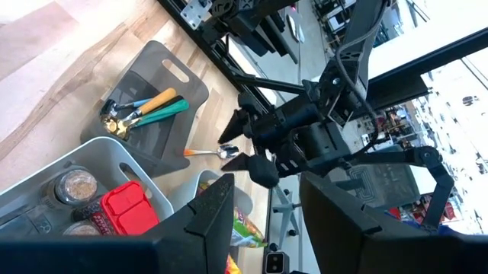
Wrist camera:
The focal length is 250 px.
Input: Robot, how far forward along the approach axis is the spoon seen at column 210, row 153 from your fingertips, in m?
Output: The spoon seen at column 210, row 153: 0.395 m.
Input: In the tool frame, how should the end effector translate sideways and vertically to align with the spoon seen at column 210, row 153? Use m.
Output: It's 0.089 m to the left and 0.155 m down.
